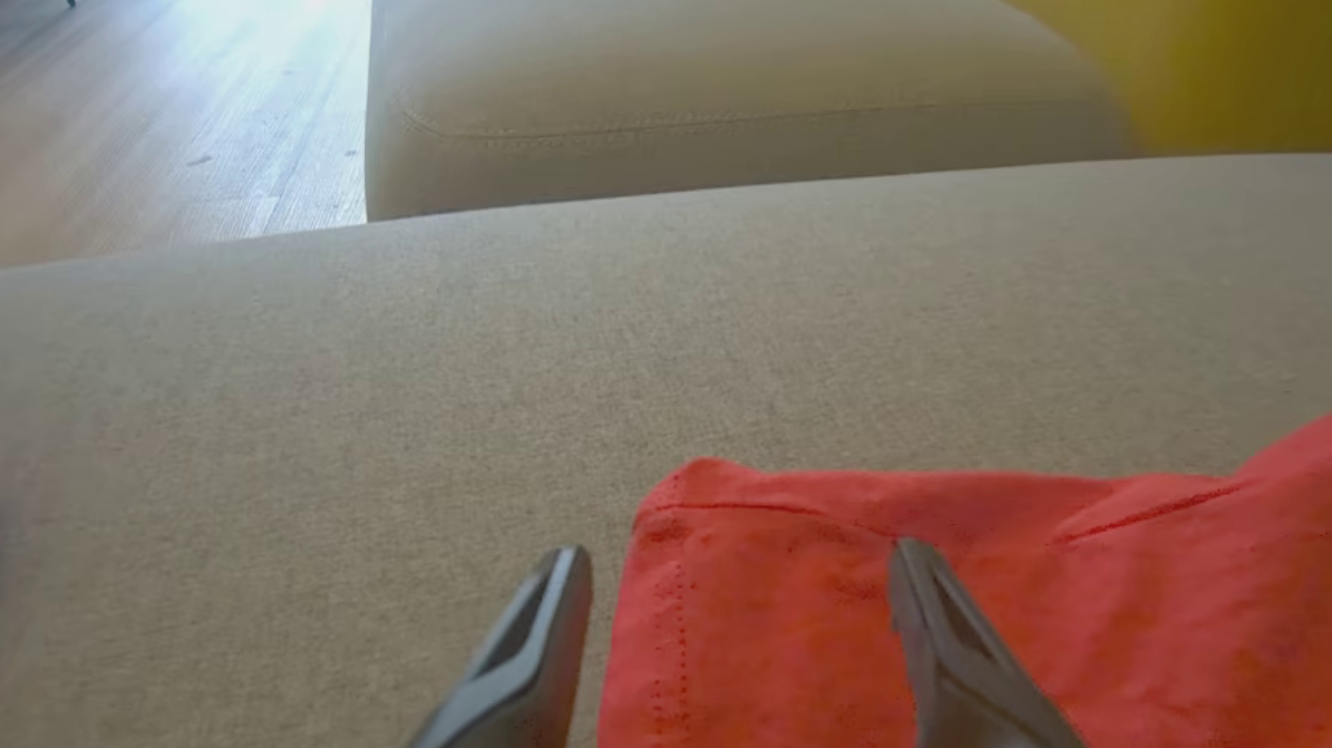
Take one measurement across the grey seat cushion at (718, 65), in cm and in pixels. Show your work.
Physical size ≈ 56.1 cm
Edges: (371, 65), (1091, 65)
Size in pixels = 1091 - 371 = 720 px
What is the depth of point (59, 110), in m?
1.220
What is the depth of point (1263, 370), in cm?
22.5
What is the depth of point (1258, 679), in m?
0.136
